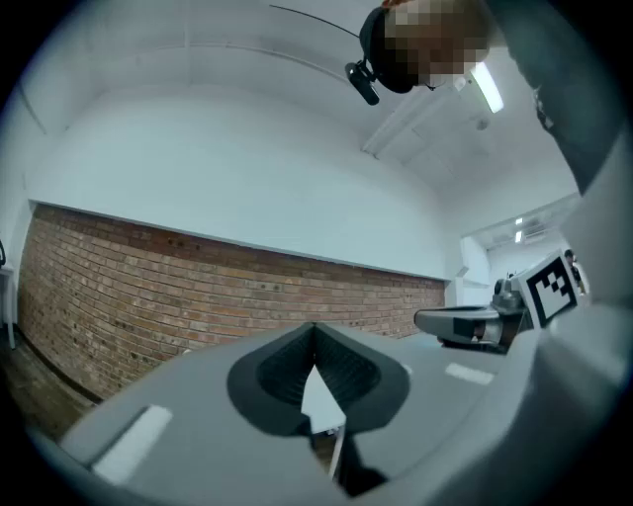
Q1. Which of the two, the surface at <270, 238> or the surface at <395, 181>, is further from the camera? Tell me briefly.
A1. It's the surface at <395, 181>.

Q2. Check if the surface at <336, 201> is closer to camera than the surface at <245, 233>. Reply YES or NO.
A2. NO

Q3. Which is the more faraway one, the surface at <450, 301> or the surface at <297, 183>? Tell me briefly.
A3. The surface at <450, 301> is deeper.

Q4. Report the depth value at the surface at <342, 295>. Tell me briefly.
A4. Roughly 1.113 meters.

Q5. Find the distance between the surface at <245, 233> and the surface at <395, 181>. Tell me briefly.
A5. Somewhere around 1.810 meters.

